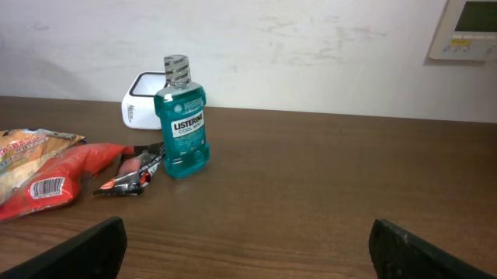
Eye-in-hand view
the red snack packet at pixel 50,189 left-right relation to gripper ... Left.
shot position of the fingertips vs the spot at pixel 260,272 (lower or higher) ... Higher.
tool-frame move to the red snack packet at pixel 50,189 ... Left by 23.0 cm, down by 10.4 cm and forward by 16.7 cm.
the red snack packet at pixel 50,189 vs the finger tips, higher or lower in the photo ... Higher.
